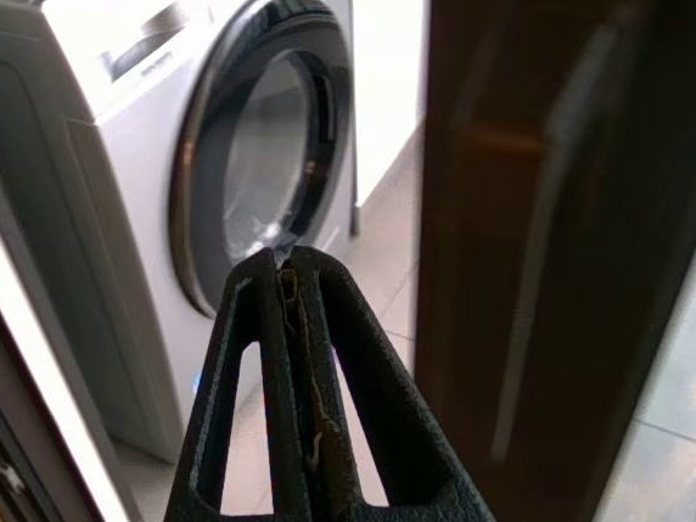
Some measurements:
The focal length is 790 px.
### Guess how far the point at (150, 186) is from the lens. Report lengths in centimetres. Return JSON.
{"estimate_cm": 91.9}

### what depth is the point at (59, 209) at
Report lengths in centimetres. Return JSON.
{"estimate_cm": 95.3}

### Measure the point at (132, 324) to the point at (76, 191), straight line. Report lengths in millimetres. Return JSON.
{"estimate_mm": 221}

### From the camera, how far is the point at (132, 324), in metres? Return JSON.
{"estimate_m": 1.049}

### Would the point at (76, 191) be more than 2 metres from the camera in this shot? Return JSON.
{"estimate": false}

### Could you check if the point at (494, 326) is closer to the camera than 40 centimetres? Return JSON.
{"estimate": true}

